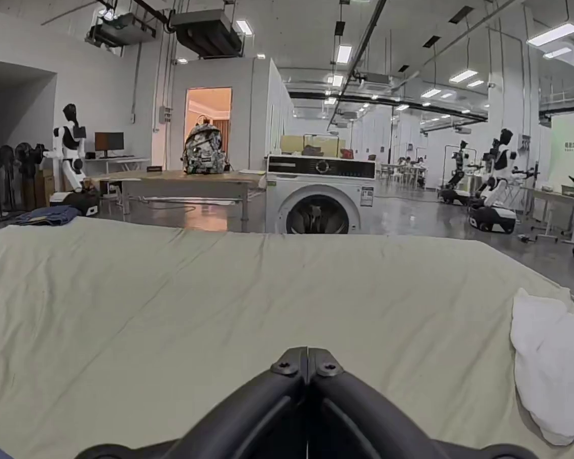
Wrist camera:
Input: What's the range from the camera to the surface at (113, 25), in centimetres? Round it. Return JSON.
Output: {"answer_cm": 401}
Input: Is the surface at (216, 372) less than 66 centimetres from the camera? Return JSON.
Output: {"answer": true}
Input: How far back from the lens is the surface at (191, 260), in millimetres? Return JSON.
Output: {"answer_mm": 744}
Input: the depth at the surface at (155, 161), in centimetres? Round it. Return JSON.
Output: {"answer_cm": 588}
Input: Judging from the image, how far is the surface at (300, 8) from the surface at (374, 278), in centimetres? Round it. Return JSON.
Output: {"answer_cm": 854}
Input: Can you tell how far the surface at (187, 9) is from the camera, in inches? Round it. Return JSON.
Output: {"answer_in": 199}
